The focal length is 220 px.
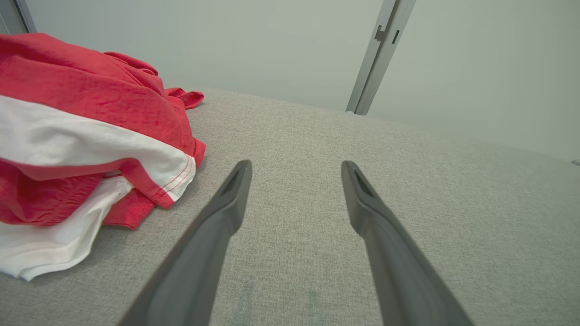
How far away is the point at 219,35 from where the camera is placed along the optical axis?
605 millimetres

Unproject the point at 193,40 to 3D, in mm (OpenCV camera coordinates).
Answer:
(-274, -328, 614)

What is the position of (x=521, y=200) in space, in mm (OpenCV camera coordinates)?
(324, 62, 295)

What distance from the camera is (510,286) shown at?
19.4 centimetres

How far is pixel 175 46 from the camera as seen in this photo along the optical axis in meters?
0.625

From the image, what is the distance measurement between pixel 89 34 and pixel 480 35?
110.4 centimetres

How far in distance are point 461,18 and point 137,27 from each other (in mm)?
880

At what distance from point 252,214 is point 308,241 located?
5.8cm

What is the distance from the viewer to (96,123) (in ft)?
0.455

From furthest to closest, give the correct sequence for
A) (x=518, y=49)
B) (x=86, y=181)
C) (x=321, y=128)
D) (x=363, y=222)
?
1. (x=518, y=49)
2. (x=321, y=128)
3. (x=86, y=181)
4. (x=363, y=222)

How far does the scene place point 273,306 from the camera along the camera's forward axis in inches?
6.22

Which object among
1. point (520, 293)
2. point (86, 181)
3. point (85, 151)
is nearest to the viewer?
point (85, 151)

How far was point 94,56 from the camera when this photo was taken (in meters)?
0.153

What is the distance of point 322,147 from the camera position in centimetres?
30.7

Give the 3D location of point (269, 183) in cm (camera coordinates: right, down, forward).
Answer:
(-2.3, 3.0, 24.2)

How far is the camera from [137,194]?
0.188 meters

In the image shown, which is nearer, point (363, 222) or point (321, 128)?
point (363, 222)

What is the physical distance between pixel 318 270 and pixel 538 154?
0.600m

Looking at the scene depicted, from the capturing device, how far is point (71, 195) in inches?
6.32

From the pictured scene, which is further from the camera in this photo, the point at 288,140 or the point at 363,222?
the point at 288,140

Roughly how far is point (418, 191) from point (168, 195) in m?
0.275

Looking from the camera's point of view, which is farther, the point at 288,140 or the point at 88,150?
the point at 288,140

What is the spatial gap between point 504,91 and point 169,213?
953mm
